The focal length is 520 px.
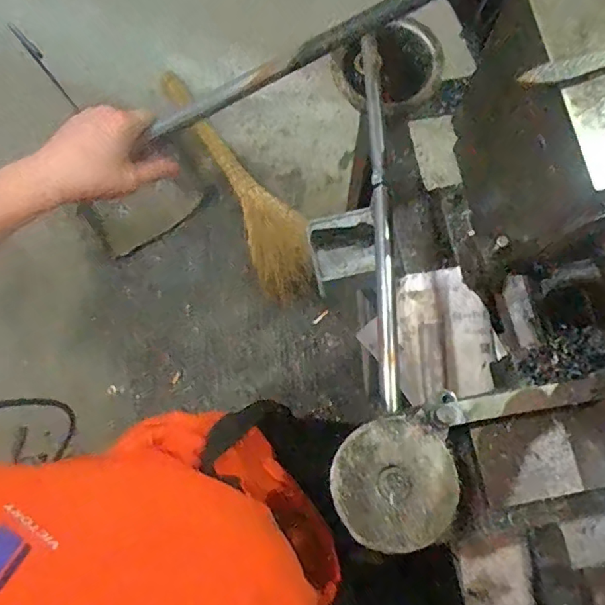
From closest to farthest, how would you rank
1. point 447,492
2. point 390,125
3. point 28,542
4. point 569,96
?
point 28,542 < point 569,96 < point 447,492 < point 390,125

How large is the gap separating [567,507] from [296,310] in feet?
3.266

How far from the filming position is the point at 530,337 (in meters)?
0.488

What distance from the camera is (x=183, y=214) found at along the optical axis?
1.423 m

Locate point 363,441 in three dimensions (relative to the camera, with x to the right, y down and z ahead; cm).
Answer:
(5.0, 11.4, 42.5)

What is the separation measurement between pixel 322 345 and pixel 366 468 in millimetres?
953

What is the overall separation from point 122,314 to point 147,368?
0.514ft

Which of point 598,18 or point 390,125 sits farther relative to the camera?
point 390,125

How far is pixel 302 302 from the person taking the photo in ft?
4.509

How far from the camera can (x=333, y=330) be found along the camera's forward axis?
53.97 inches

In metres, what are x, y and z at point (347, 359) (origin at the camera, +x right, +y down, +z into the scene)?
(0.118, 0.149, 1.361)

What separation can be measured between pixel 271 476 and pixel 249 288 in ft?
2.842

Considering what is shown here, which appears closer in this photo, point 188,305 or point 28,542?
point 28,542

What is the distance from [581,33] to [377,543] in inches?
15.78

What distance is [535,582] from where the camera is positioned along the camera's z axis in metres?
0.527

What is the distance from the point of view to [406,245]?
661 millimetres

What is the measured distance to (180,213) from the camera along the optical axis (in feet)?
4.663

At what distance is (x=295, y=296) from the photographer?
137.3 cm

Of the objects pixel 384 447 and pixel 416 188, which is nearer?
pixel 384 447

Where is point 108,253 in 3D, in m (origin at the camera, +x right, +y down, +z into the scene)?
(-0.526, -0.132, 1.398)

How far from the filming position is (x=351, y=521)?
408 mm

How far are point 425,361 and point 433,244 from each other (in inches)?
6.03

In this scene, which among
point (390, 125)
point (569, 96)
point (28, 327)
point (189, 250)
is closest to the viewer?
point (569, 96)
